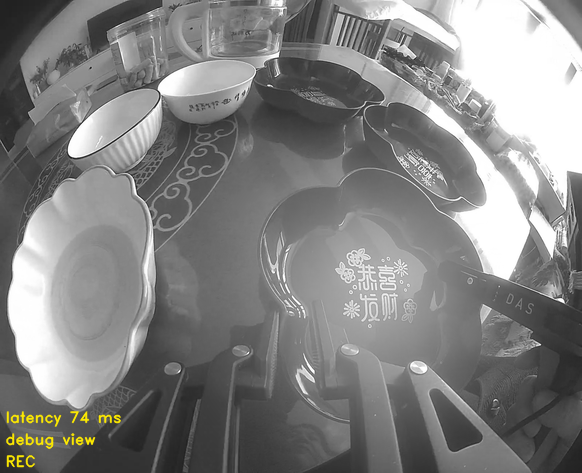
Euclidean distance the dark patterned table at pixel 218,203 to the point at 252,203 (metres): 0.029
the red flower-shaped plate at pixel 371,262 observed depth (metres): 0.164
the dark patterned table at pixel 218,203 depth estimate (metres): 0.175
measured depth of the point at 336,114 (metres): 0.206
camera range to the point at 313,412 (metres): 0.123
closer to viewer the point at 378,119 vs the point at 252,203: point at 252,203
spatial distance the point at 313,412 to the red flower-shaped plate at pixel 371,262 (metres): 0.118
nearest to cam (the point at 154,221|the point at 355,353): point at 355,353
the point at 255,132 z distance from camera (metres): 0.218
